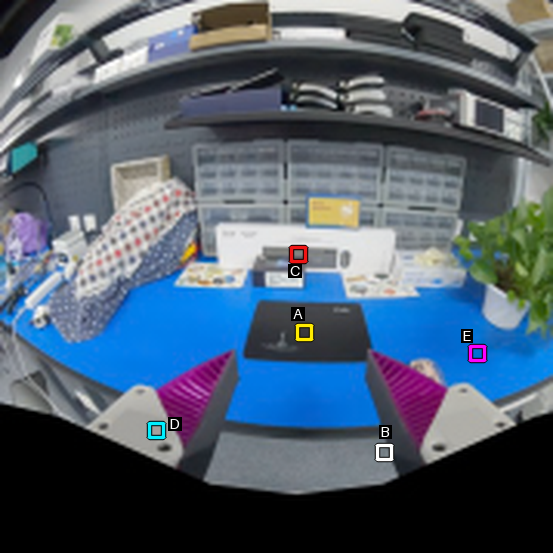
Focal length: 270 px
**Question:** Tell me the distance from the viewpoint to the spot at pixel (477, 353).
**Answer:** around 18.0 in

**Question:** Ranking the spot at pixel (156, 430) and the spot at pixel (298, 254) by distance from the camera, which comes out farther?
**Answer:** the spot at pixel (298, 254)

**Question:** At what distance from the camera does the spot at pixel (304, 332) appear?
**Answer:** around 23.0 in

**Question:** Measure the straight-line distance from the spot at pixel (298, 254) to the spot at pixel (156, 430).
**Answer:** around 29.2 in

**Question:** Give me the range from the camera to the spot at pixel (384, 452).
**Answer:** around 39.0 in

